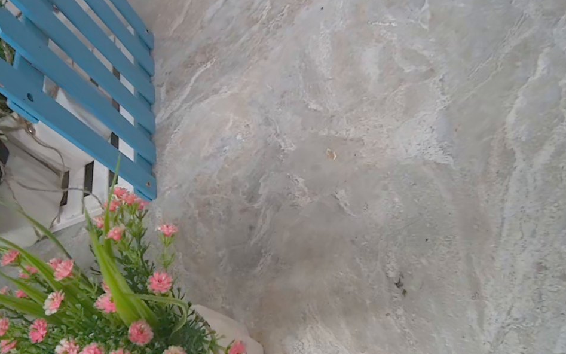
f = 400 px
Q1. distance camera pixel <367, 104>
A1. 35.1 cm

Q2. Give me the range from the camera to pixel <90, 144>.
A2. 32.7 cm

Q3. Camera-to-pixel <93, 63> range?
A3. 36.1 cm

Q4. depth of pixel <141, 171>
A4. 37.9 cm

